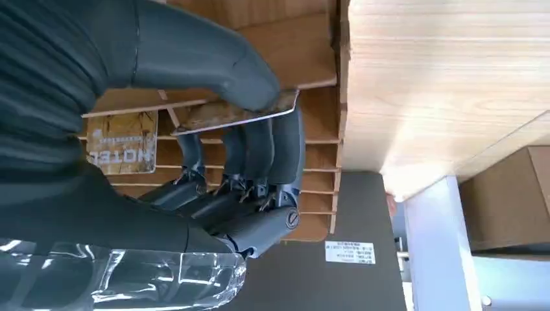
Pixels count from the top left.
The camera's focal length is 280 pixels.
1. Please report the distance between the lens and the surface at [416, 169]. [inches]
17.9 inches
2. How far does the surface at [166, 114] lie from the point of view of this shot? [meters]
0.194 meters
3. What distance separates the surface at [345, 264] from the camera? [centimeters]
37.3 centimeters
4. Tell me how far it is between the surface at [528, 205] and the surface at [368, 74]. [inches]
11.2 inches
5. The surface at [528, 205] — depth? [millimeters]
345 millimeters
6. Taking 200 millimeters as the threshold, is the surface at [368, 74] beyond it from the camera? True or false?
True
